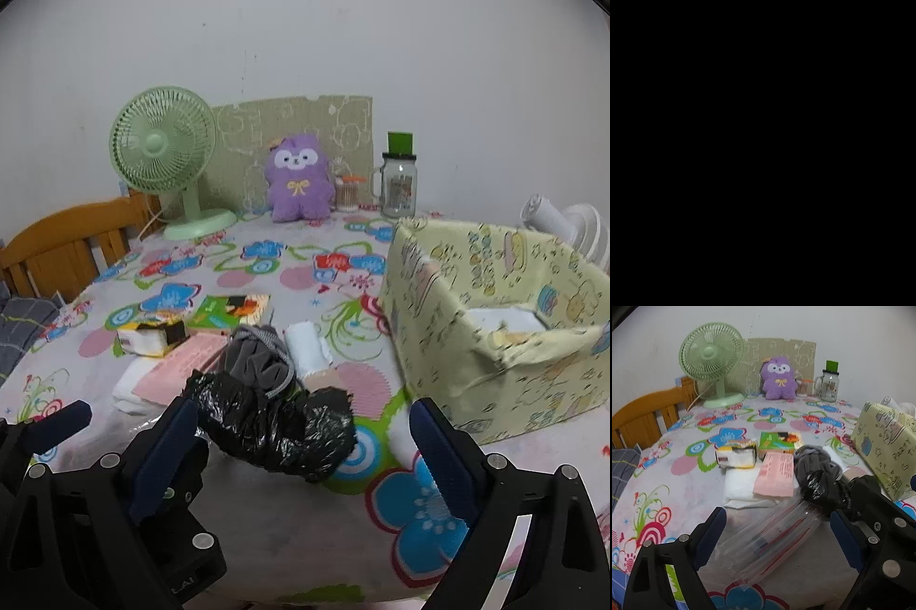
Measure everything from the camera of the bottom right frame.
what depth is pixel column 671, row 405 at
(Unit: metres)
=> 0.601 metres, roughly.
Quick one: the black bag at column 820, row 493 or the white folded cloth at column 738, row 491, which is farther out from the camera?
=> That would be the white folded cloth.
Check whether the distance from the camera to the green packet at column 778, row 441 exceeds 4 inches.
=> yes
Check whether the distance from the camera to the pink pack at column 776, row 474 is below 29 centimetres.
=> yes
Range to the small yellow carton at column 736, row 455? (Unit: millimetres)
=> Maybe 181 millimetres.
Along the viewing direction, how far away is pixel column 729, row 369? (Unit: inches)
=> It's roughly 16.3 inches from the lens.
